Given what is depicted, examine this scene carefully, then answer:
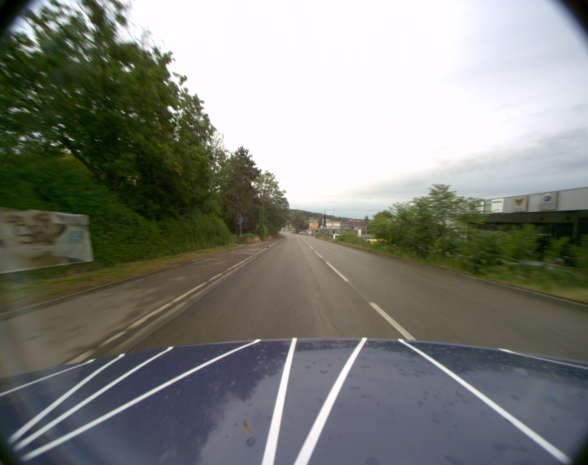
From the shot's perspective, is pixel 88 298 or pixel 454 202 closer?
pixel 88 298

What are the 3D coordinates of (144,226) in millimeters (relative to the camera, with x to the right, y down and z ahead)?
(-6623, -356, 9078)

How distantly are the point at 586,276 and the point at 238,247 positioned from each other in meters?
17.8

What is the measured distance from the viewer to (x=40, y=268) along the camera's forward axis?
17.3ft

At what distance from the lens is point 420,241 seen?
10.1 metres

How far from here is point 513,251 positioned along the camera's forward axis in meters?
6.18

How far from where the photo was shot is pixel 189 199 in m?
11.3

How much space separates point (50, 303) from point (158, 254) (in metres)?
5.90

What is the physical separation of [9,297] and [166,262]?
5.27 metres

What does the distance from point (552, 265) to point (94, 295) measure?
1204 centimetres

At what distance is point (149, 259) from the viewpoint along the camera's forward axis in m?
9.24

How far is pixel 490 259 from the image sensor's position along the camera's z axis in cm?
708

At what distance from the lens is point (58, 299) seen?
4.48 metres

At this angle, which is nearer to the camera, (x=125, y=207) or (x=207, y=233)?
(x=125, y=207)

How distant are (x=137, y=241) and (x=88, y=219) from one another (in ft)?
7.38

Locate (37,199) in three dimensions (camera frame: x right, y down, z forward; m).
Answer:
(-6.90, -0.93, 5.52)

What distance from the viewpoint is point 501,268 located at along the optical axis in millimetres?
6841

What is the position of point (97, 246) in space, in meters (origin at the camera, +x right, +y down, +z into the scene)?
(-6.40, 0.38, 6.68)

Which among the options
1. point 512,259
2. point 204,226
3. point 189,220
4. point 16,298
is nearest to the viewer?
point 16,298

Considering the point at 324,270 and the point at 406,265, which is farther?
the point at 406,265

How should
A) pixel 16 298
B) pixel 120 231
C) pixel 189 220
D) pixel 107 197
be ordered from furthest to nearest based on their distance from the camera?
pixel 189 220 → pixel 120 231 → pixel 107 197 → pixel 16 298

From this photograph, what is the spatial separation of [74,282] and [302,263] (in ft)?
27.2

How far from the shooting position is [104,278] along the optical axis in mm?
6145
